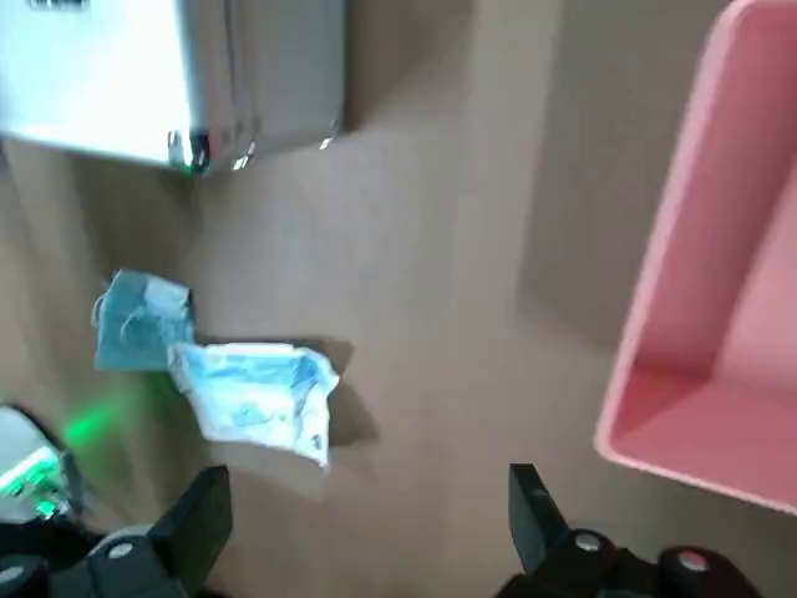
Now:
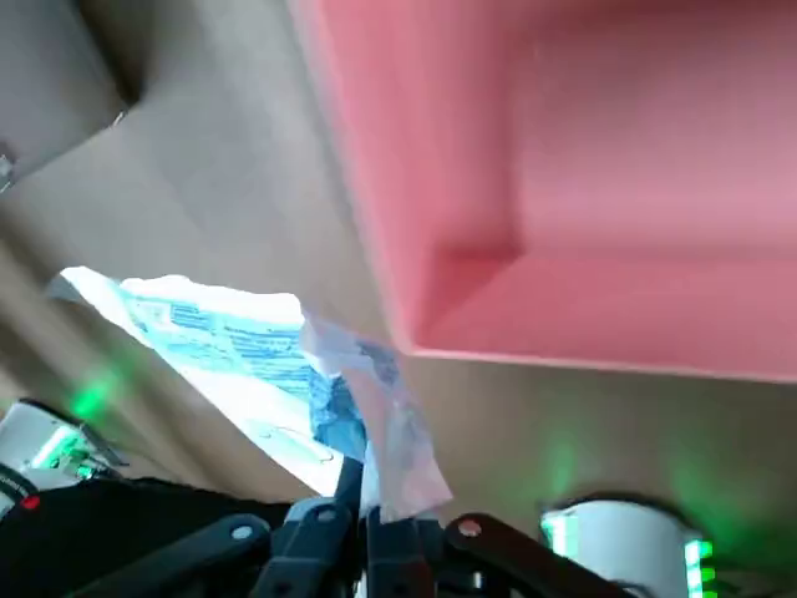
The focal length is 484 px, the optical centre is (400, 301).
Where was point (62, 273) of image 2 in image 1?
[152, 280]
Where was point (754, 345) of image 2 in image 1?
out of view
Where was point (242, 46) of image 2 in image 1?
[491, 107]
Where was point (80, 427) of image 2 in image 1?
[62, 454]
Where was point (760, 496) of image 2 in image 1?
out of view
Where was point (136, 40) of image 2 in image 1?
[380, 76]
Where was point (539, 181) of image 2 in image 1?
[762, 309]
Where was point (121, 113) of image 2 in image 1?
[331, 138]
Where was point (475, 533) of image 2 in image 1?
on the gripper
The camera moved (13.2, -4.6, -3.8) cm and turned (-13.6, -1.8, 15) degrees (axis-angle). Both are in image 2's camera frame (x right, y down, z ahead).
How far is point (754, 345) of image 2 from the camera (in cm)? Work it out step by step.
In image 1: out of view, so can't triangulate
Estimated depth ≈ 27.2 cm
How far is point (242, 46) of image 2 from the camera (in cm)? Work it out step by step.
In image 1: (491, 107)
Lens distortion: small
Corrected for the turn = (491, 107) rotated by (13.6, 1.8, -15) degrees = (443, -67)
Disparity in x = 443 - 242 = 201 px
Pixels from centre = 443 - 400 = 43 px
Depth = (focal length × move right - pixels from centre × move ahead) / disparity = (484 × 13.2 - 43 × (-3.8)) / 201 = (6388.8 - (-163.4)) / 201 = 6552.2 / 201 = 32.6 cm
